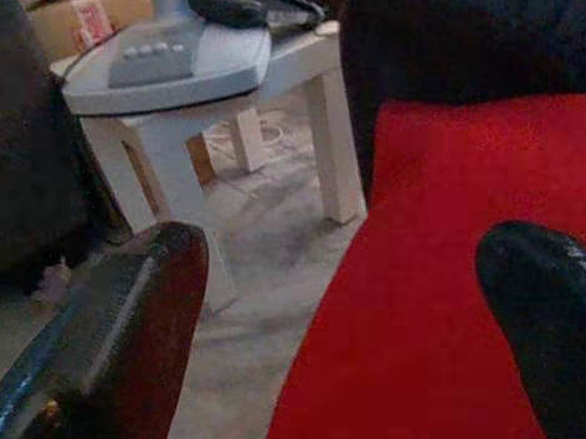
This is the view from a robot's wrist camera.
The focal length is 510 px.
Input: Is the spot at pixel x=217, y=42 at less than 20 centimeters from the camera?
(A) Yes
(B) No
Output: (B) No
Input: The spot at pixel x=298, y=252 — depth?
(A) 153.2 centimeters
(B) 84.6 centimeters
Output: (B) 84.6 centimeters
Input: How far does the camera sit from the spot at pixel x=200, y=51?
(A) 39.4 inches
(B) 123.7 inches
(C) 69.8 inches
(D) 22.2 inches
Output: (D) 22.2 inches
